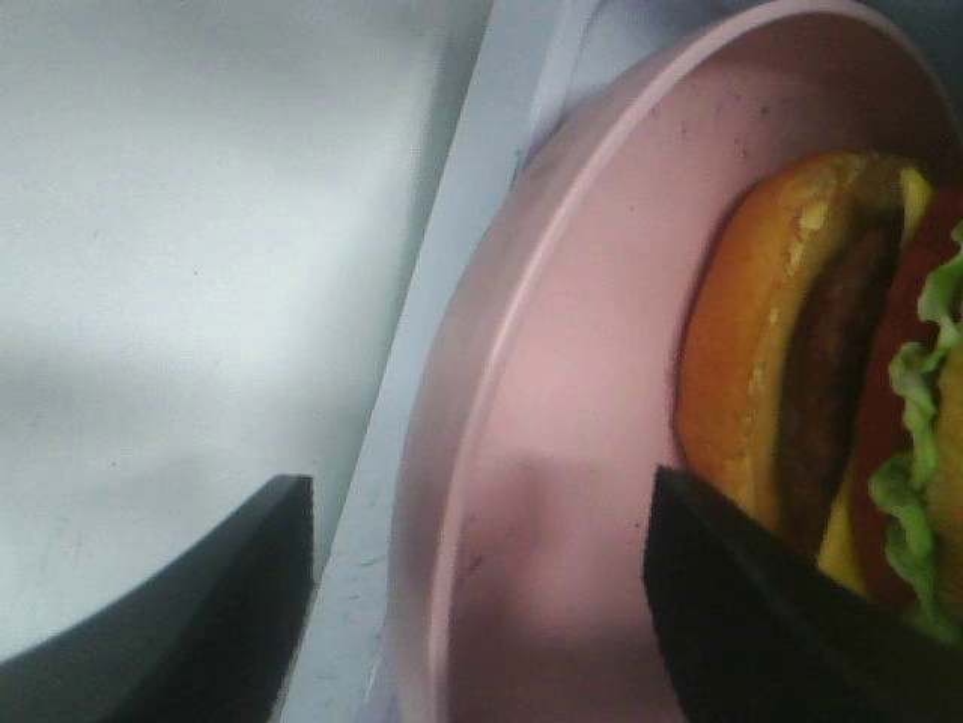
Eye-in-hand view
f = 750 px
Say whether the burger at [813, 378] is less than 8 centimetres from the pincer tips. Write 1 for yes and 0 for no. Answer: 0
